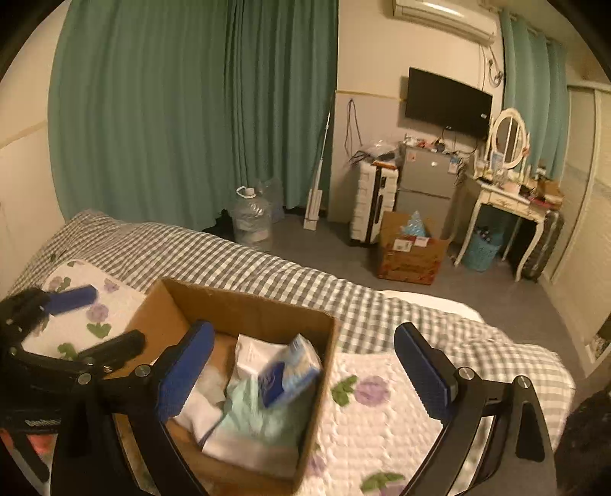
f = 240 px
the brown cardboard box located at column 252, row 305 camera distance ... 10 in
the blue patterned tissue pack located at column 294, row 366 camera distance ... 8 in
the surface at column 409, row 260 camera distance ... 53 in
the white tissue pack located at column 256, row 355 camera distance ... 10 in
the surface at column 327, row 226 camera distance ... 80 in
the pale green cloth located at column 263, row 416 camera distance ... 8 in
